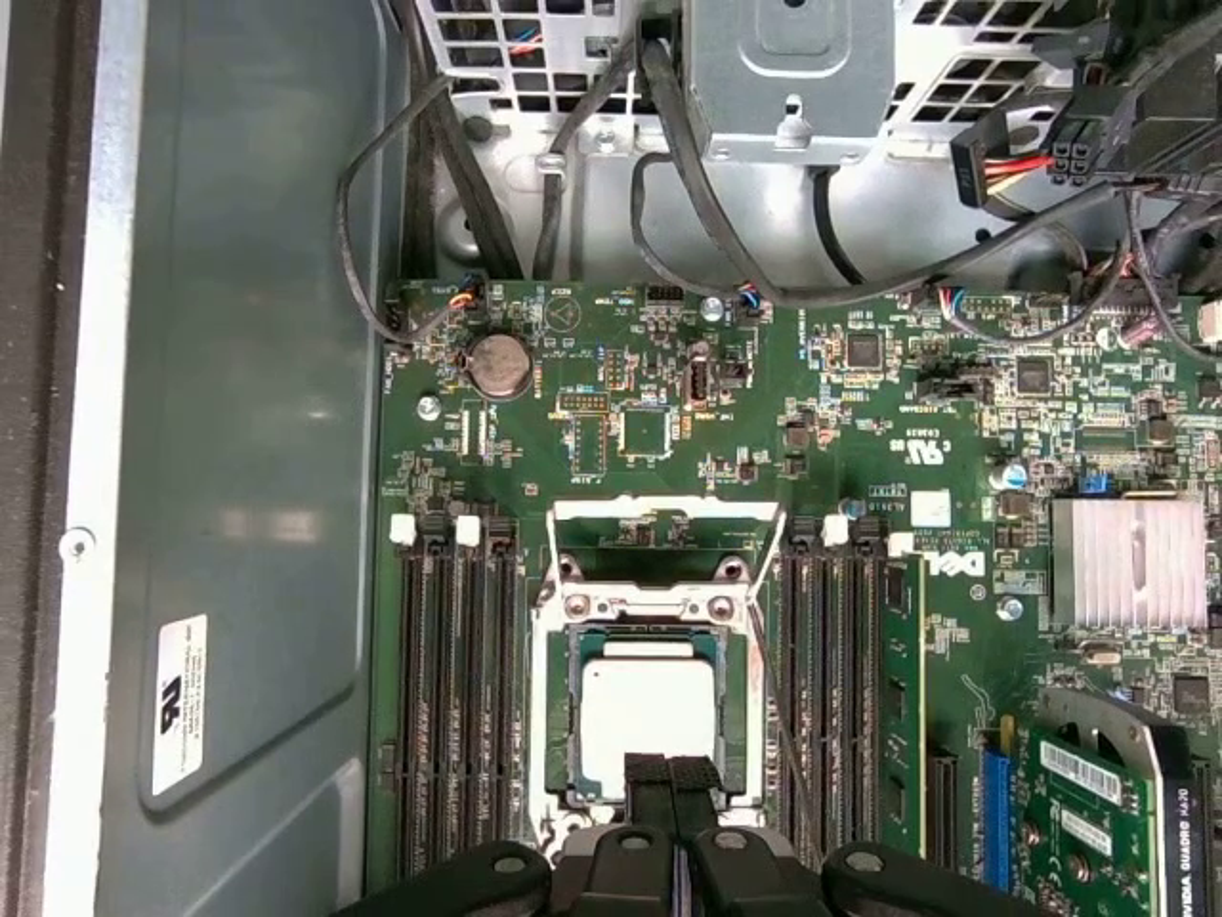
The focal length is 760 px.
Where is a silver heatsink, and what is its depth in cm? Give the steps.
Position in the image: (1127, 554)
Endpoints: (1129, 499), (1129, 627)
Size in the image = 627 - 499 = 128 px
Physical size ≈ 4.1 cm
Depth = focal length · physical size / size in the image = 760 · 4.1 / 128 = 24.3 cm
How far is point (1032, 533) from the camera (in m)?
0.251
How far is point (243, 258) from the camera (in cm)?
16.2
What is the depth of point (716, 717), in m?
0.243
